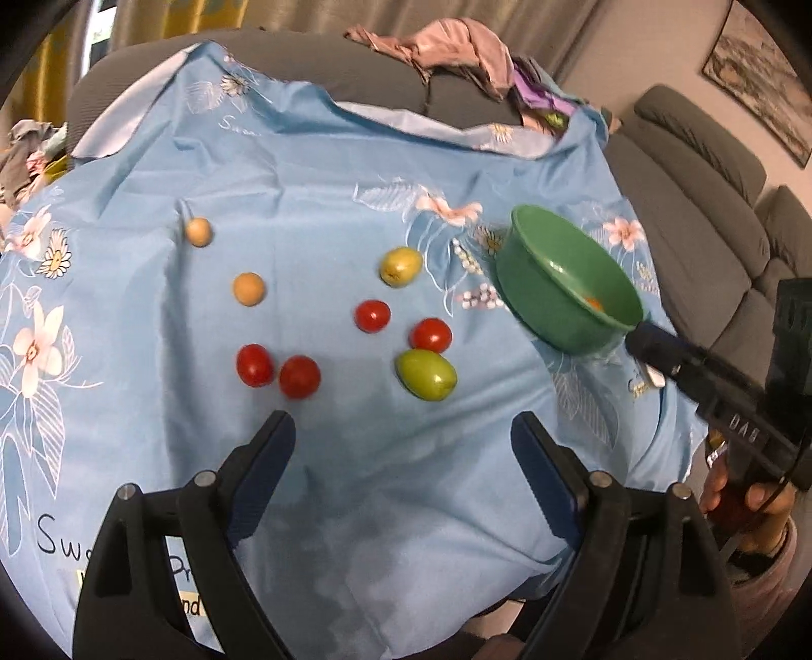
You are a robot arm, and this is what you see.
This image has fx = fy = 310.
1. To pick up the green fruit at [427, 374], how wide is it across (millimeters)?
about 44 mm
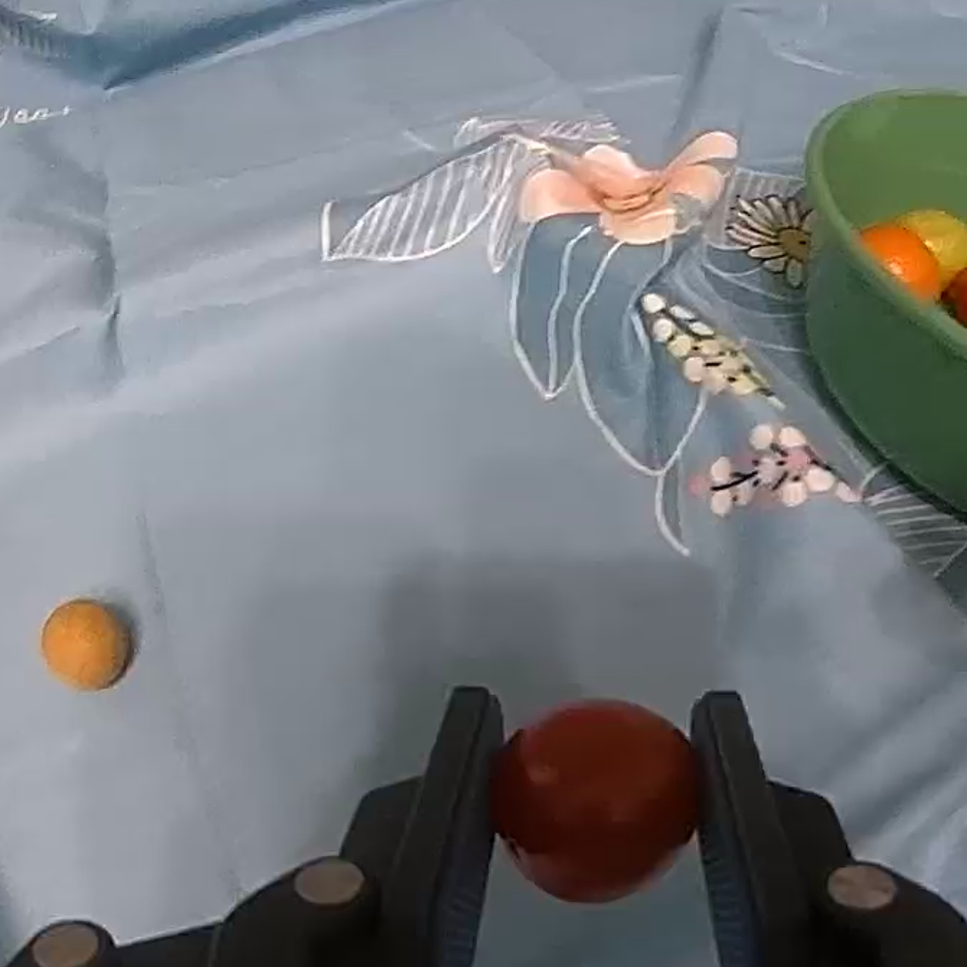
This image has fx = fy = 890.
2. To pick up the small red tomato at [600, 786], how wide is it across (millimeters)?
about 26 mm
